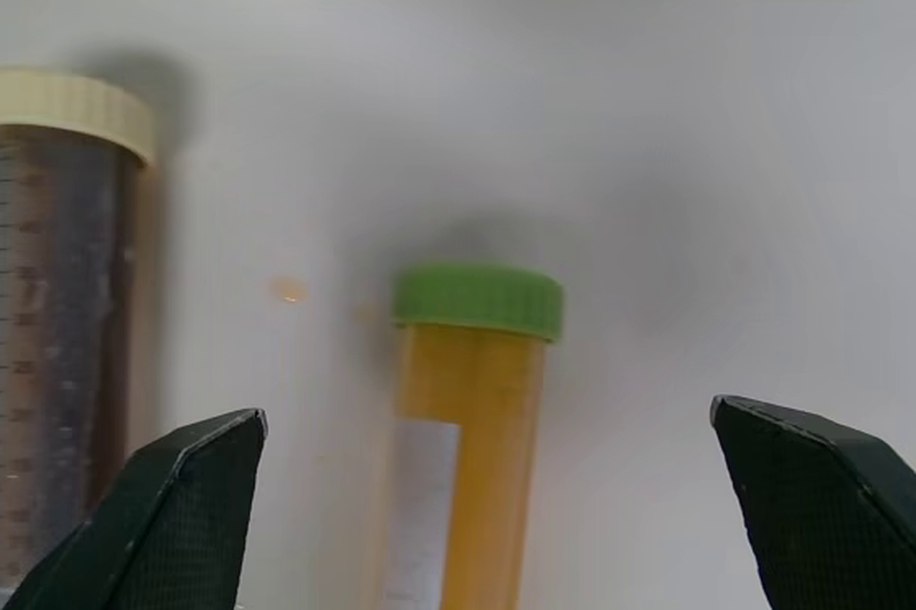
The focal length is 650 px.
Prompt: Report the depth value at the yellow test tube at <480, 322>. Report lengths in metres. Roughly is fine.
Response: 0.12 m.

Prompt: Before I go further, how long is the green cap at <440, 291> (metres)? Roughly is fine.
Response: 0.03 m.

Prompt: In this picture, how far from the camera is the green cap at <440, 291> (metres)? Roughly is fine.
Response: 0.12 m.

